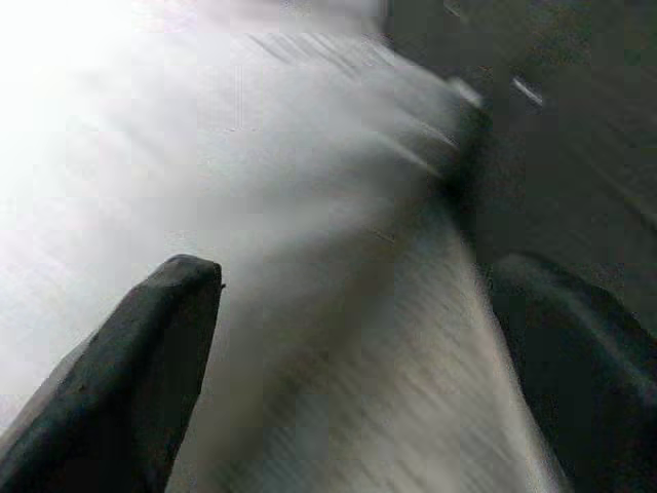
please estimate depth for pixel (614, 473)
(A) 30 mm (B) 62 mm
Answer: B
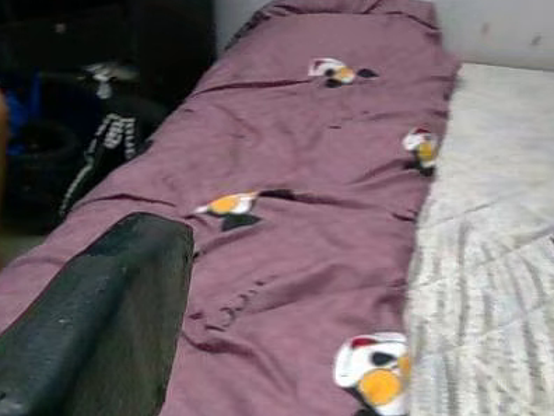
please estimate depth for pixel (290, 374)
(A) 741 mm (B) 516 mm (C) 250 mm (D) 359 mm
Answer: B
